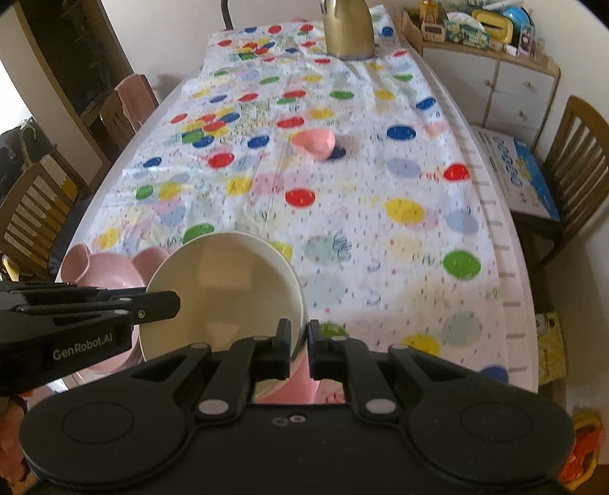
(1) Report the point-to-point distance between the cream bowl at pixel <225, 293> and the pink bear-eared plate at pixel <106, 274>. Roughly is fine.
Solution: 270mm
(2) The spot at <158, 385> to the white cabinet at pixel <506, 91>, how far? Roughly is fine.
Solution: 1207mm
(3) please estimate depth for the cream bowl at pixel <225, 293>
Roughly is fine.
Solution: 184mm
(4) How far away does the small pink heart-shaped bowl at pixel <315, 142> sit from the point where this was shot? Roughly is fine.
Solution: 448mm
